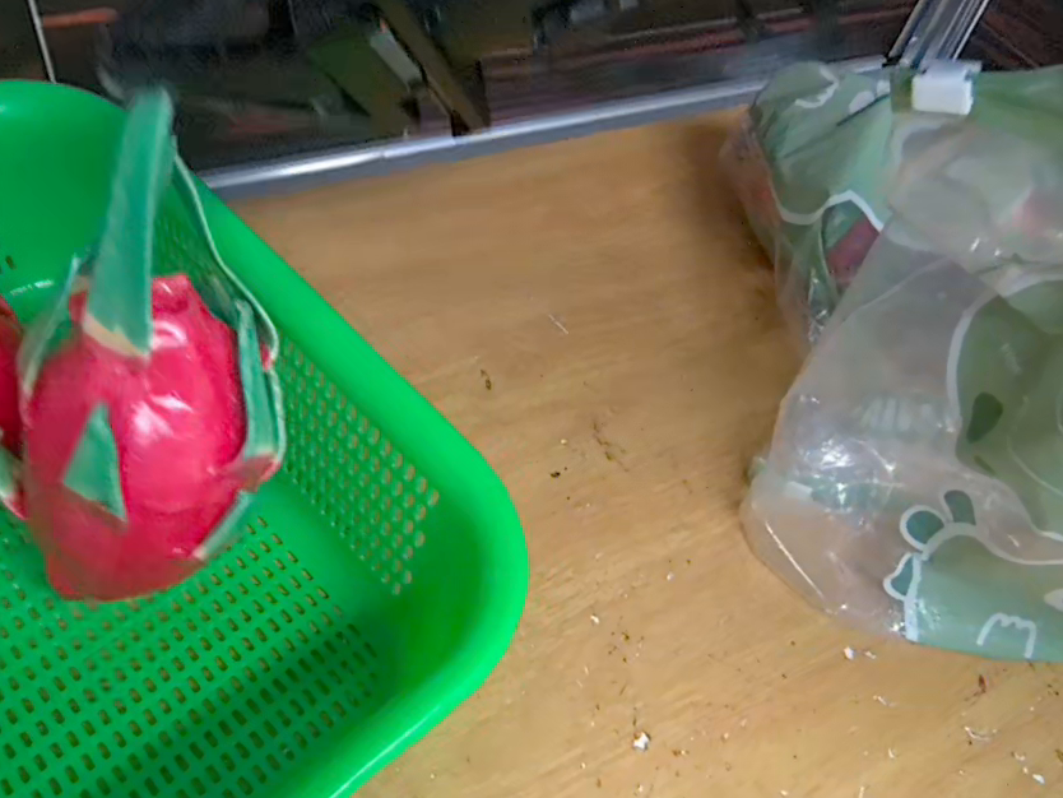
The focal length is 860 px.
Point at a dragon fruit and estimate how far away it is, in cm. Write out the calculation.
Pixel: (149, 390)
Edges: (140, 96), (157, 590)
Apparent size = sqrt((157 - 140)^2 + (590 - 96)^2) = 494 px
Actual size: about 16.5 cm
Depth = focal length * actual size / apparent size = 860 * 16.5 / 494 = 28.7 cm
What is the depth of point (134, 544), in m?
0.31
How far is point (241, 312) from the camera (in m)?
0.34
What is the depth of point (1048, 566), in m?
0.36
